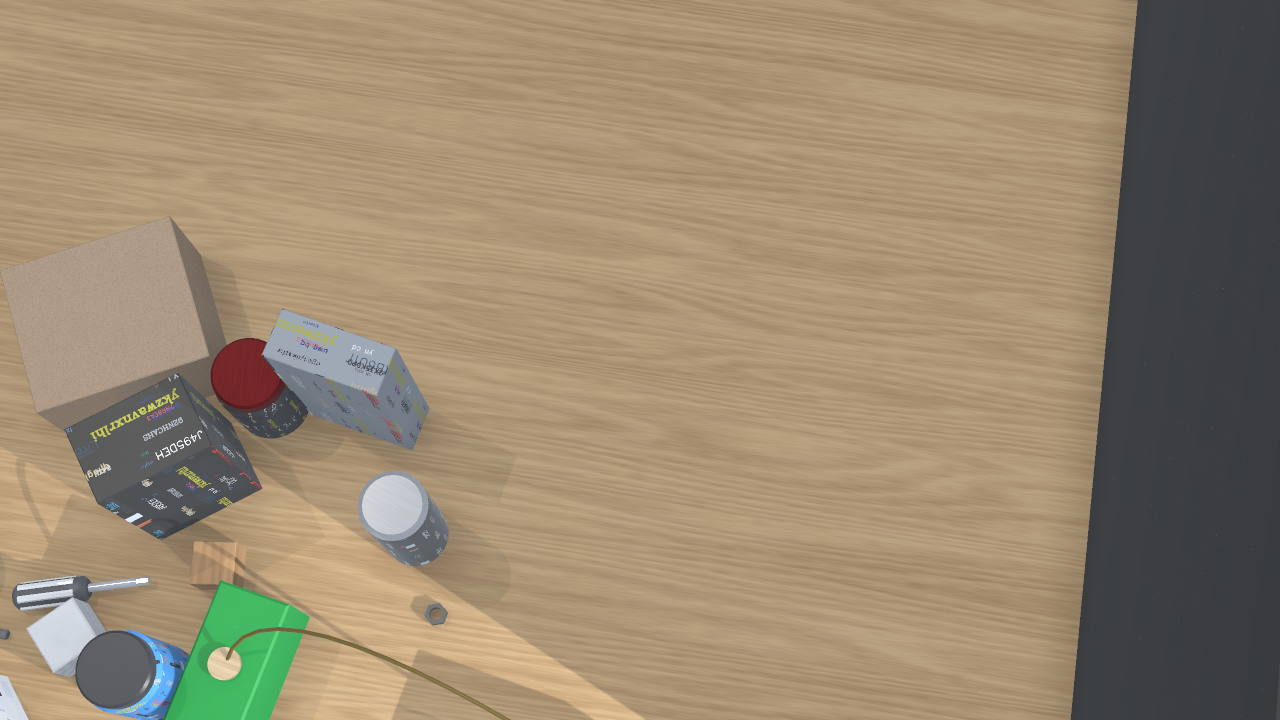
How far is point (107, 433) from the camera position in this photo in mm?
1263

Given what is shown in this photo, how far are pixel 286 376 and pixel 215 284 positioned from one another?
20.5 centimetres

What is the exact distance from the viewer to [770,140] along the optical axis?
58.84 inches

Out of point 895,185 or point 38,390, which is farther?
point 895,185

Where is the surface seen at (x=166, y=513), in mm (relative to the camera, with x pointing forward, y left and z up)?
(1351, 373, -121)

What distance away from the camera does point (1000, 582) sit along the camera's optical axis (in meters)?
1.39

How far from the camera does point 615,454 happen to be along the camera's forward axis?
1.42 meters

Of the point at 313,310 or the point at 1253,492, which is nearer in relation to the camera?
the point at 1253,492

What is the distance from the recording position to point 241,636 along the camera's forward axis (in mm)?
1281

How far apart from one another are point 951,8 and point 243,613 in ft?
2.62

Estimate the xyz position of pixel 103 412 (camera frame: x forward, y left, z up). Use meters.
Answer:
(1.267, 0.396, -0.039)

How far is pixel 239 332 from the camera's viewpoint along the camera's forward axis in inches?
57.28

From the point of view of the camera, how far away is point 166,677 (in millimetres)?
1283

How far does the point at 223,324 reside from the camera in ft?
4.78

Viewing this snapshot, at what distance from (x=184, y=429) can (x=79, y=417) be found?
165 mm

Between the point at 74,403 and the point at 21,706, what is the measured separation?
0.818ft
